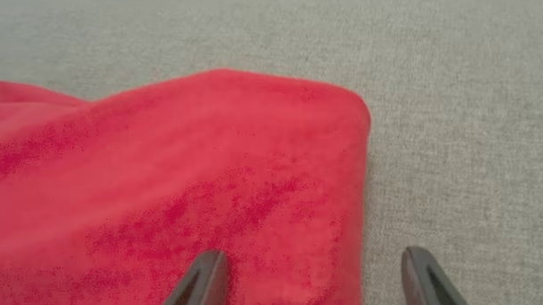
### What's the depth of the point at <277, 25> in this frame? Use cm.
Relative to the camera, the point at <277, 25> sits at a depth of 25.9 centimeters.

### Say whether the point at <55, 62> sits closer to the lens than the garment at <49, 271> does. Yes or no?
No

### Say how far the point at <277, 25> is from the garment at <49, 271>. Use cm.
Between the point at <277, 25> and the garment at <49, 271>, the distance is 18.3 centimeters.

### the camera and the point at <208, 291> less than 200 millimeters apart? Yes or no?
Yes

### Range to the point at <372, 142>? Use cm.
From the viewpoint of this photo, the point at <372, 142> is 17.0 centimeters away.

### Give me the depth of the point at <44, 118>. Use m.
From where the picture was taken, the point at <44, 118> is about 0.151 meters away.

